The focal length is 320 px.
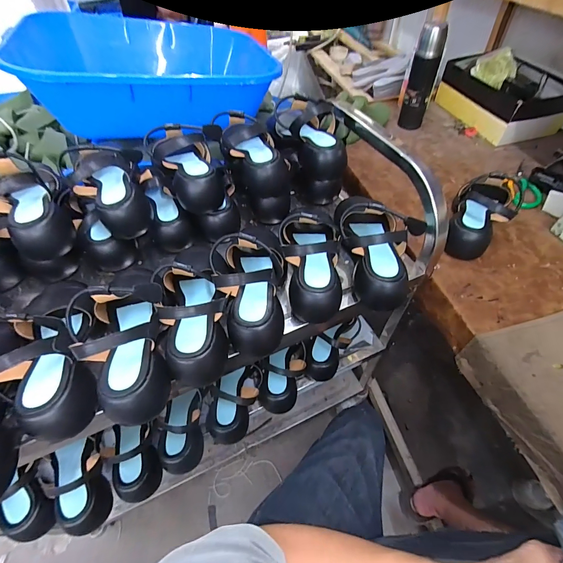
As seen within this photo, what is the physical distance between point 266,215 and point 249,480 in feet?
2.692

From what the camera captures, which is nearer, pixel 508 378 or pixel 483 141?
pixel 508 378

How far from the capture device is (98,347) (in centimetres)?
35.8

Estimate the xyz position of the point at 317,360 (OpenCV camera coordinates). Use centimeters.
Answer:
(7.6, 16.7, 67.0)

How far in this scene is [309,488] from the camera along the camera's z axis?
0.513 meters

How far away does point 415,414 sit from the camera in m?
1.060

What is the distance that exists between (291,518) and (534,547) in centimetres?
31.2

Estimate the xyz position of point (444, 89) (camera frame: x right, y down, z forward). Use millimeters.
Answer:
(522, -618, 1018)

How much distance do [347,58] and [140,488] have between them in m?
1.588

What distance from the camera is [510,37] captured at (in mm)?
967

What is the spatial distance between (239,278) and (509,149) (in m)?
0.885

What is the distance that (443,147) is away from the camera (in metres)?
0.875

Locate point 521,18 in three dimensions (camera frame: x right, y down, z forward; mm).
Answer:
(699, -768, 925)

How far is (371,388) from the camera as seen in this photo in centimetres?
98.1

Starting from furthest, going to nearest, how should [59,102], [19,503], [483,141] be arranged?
[483,141], [59,102], [19,503]

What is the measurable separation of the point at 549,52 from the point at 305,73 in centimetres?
100.9

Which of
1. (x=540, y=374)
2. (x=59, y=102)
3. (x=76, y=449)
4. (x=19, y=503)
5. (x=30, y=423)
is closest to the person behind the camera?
(x=30, y=423)

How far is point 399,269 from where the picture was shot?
0.464 m

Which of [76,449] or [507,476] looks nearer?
[76,449]

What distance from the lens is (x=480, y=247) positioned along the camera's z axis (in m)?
0.584

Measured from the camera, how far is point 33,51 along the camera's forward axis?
761mm

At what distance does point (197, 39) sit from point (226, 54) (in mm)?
101

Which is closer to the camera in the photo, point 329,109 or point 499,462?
point 329,109
